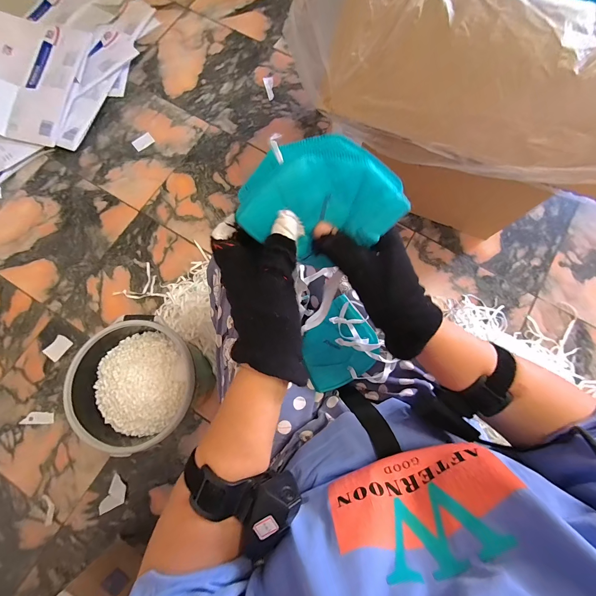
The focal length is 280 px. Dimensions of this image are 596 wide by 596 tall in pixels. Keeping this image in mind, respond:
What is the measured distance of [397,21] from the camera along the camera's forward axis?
40.8cm

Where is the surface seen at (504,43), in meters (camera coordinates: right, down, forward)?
(0.271, -0.334, 0.373)

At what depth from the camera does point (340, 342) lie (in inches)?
15.39

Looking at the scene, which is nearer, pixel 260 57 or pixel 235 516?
pixel 235 516

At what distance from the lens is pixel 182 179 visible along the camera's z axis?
0.956 metres

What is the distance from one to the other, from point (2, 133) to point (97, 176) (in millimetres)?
337

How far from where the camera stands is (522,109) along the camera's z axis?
1.340 ft

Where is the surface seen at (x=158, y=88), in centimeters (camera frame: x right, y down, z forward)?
(-51.6, -77.2, 104.6)

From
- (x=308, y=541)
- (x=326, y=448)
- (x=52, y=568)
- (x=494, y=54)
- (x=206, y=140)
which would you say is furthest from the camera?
(x=206, y=140)

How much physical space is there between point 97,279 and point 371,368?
0.891 meters

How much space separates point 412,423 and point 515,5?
0.549 meters

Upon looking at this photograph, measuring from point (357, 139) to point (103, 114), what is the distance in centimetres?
102.9

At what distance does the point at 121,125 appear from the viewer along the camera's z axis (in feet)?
3.318

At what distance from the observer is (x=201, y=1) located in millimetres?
1132

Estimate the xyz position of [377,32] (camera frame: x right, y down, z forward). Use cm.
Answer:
(11.7, -39.2, 41.8)

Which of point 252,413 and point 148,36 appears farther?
point 148,36

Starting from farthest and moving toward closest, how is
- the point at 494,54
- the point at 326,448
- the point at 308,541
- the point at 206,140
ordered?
1. the point at 206,140
2. the point at 494,54
3. the point at 326,448
4. the point at 308,541

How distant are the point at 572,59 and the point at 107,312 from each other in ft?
3.609

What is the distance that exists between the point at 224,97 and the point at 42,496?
1.339 m

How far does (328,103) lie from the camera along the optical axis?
500 millimetres

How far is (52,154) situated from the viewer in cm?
97.4

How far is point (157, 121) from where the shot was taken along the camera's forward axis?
3.304 ft

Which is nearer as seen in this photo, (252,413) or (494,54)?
(252,413)
